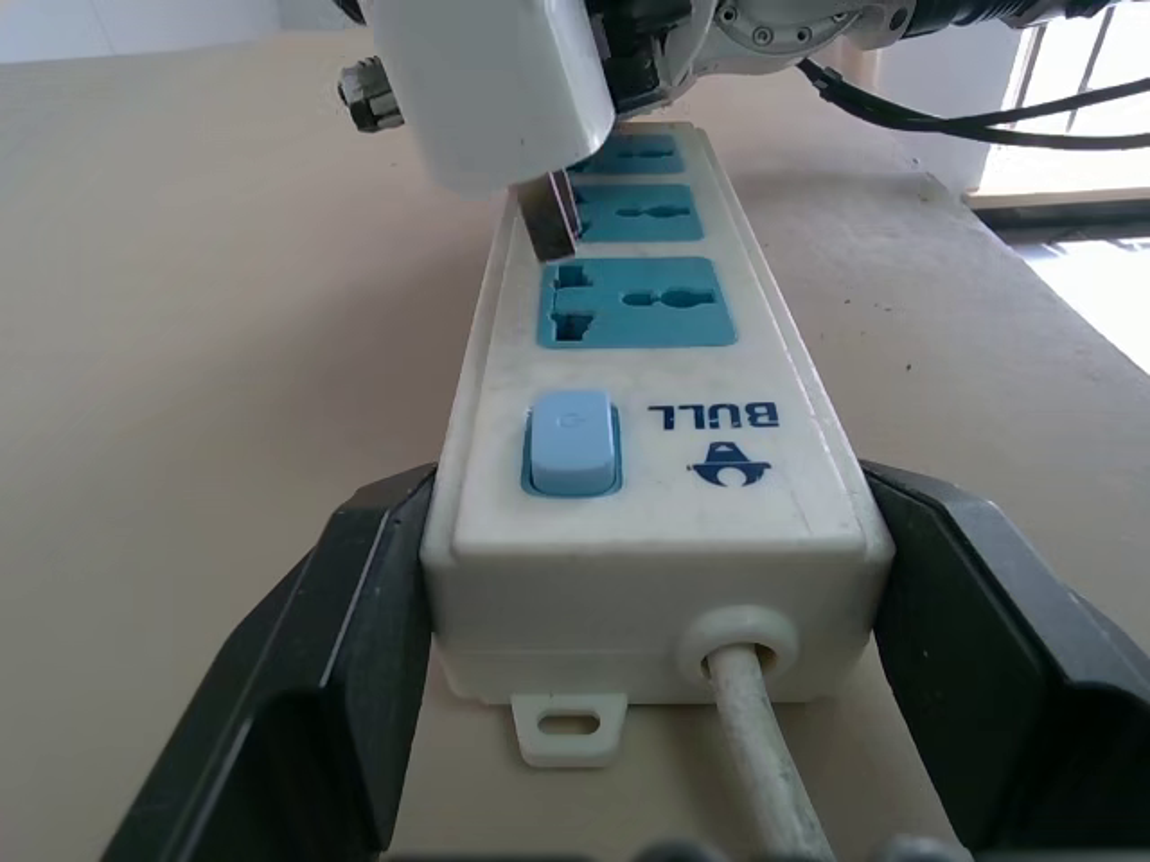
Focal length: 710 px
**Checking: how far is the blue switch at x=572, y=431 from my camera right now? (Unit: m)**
It's 0.092 m away.

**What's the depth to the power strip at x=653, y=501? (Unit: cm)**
The camera is 8.8 cm from the power strip at x=653, y=501.

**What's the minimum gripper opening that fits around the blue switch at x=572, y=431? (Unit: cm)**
About 1.1 cm across.

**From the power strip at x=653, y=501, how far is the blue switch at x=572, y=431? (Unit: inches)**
Close to 0.5 in.

